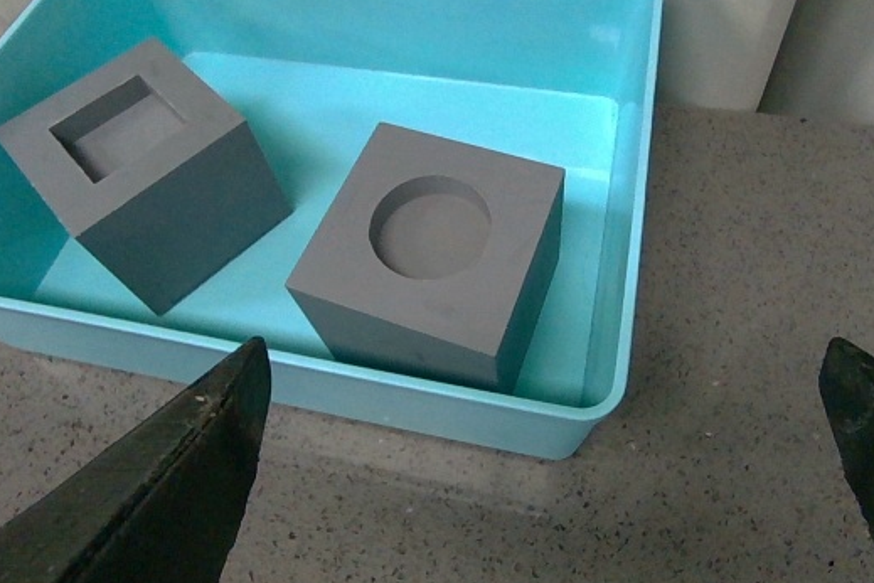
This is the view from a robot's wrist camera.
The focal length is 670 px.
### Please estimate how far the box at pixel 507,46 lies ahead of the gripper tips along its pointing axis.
0.321 metres.

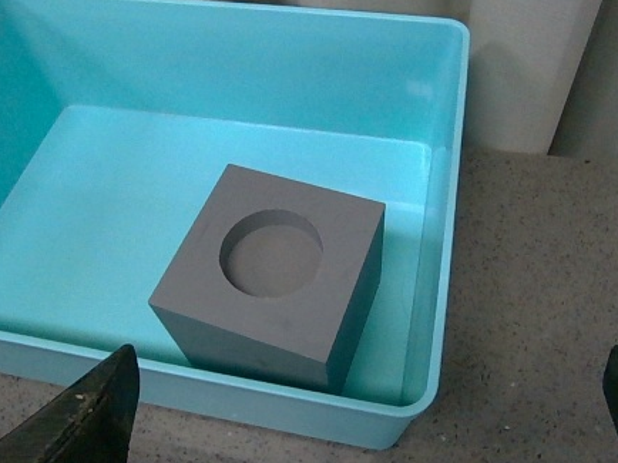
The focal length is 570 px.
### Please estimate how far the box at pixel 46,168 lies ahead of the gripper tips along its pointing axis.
0.318 metres.

